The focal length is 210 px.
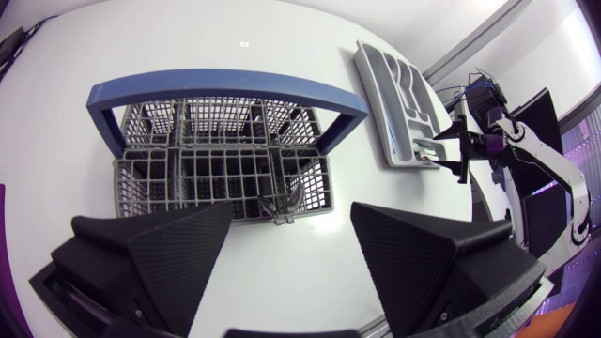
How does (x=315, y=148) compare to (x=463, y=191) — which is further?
(x=463, y=191)

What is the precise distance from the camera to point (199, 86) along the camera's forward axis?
0.103m

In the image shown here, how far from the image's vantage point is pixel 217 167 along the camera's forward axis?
0.199 m

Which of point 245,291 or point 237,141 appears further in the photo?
point 245,291

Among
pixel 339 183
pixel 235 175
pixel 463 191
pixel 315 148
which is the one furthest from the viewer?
pixel 463 191

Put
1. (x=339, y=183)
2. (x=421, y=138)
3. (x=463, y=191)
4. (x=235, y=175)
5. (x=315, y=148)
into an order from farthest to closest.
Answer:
(x=463, y=191), (x=421, y=138), (x=339, y=183), (x=315, y=148), (x=235, y=175)

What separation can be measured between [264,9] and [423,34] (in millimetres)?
781

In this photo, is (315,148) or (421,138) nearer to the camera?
(315,148)

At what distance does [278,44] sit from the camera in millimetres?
465

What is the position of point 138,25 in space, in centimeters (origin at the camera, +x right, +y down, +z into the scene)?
(-36.8, -30.6, 34.3)

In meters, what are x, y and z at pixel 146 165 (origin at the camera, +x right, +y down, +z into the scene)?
(-0.139, 0.012, 0.171)

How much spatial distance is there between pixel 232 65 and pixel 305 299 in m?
0.444

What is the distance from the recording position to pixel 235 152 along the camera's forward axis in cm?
20.1

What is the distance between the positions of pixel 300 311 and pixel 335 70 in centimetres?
52.3

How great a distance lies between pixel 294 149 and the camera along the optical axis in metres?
0.224

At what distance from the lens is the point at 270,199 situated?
196 millimetres

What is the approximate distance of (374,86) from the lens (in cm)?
46.1

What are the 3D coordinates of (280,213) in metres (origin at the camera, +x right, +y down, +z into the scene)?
(-0.011, 0.056, 0.193)

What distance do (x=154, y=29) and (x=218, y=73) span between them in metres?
0.441

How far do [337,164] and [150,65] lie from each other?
0.415 m

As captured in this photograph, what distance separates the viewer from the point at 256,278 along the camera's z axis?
0.265 m

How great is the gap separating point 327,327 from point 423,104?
67.1 centimetres

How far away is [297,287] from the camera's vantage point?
0.915ft
